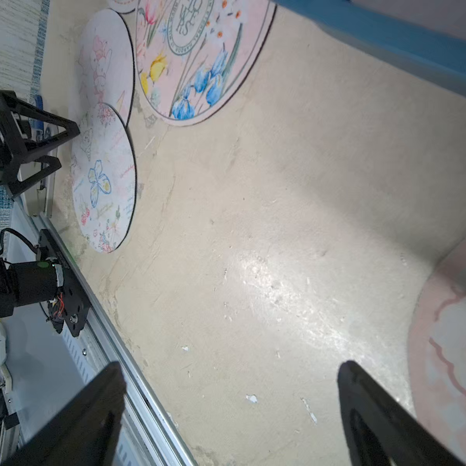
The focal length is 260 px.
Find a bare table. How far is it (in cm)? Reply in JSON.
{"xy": [267, 241], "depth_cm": 20.0}
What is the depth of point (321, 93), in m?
0.171
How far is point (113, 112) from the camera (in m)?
0.328
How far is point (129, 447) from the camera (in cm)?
33.4
